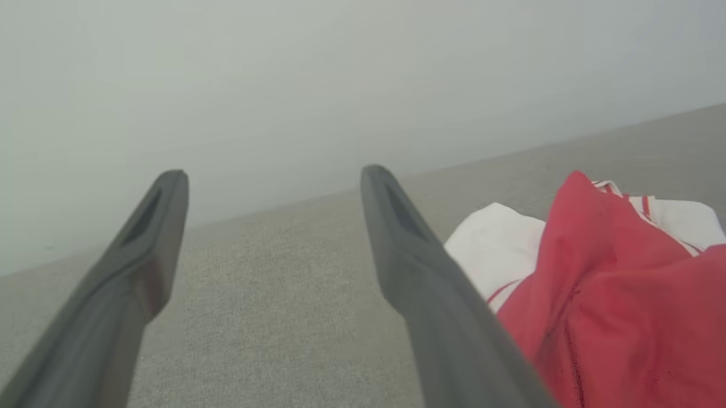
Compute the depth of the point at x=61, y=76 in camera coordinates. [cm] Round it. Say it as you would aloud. Forty-eight centimetres
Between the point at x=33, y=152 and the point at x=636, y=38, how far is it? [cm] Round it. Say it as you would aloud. Eighty-eight centimetres
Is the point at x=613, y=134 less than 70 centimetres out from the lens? Yes
